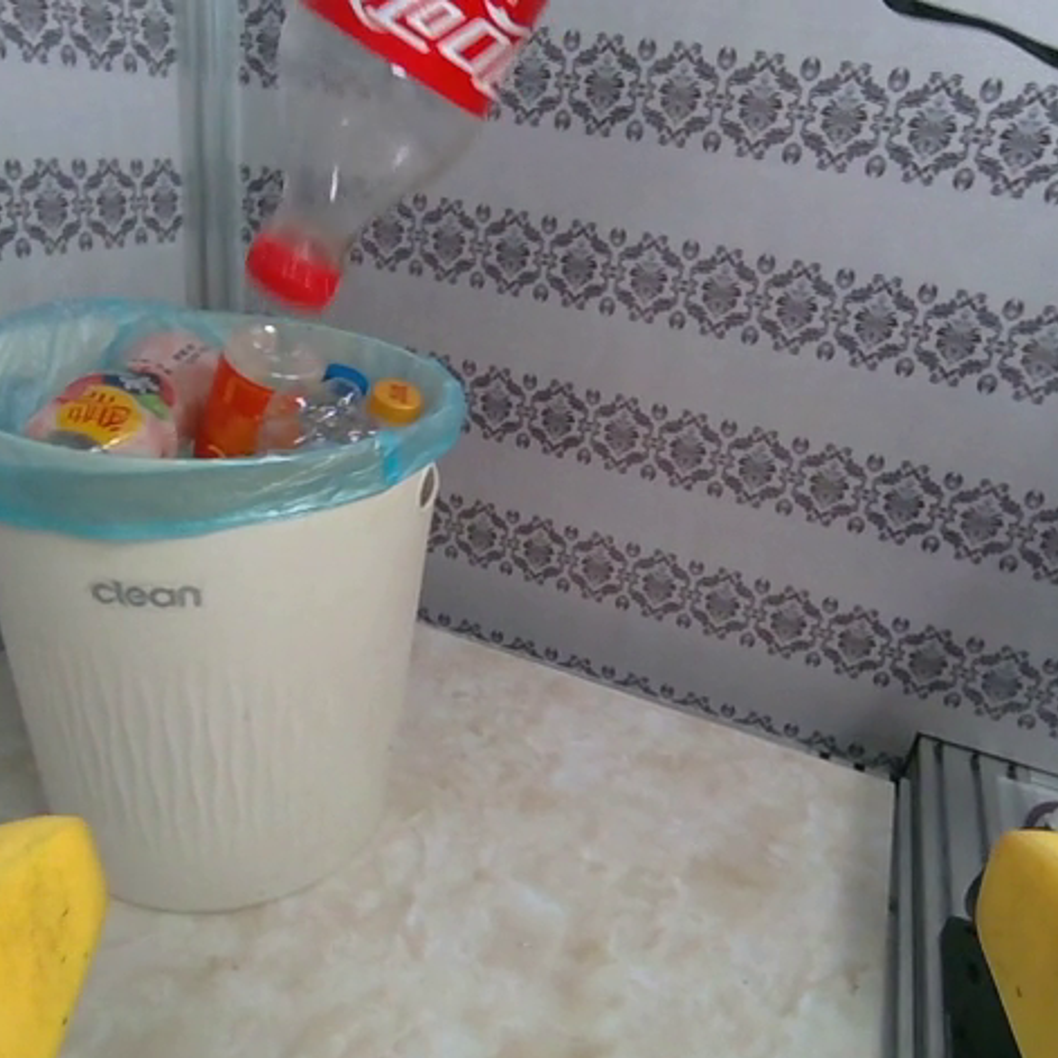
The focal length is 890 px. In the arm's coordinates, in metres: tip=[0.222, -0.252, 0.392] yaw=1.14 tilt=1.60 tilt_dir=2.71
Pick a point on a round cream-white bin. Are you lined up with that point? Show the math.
Round cream-white bin: pixel (214, 719)
Spot straight below the gripper: below the image
Gap right in the image: about -0.146 m
Gap up in the image: about 0.314 m
Image right, in the arm's axes = (cos(yaw), sin(yaw)) = (cos(1.14), sin(1.14)) = (0.418, 0.909)
Image up, in the arm's axes = (-sin(yaw), cos(yaw)) = (-0.909, 0.418)
Move = gap right * image right + gap up * image up = -0.146 * (0.418, 0.909) + 0.314 * (-0.909, 0.418) = (-0.346, -0.001) m
Goal = tip + move = (0.222, -0.252) + (-0.346, -0.001) = (-0.124, -0.253) m
Distance to move = sqrt((-0.346)^2 + (-0.001)^2) = 0.346 m
Lined up (within 0.02 m)? 0.346 >= 0.02, so no
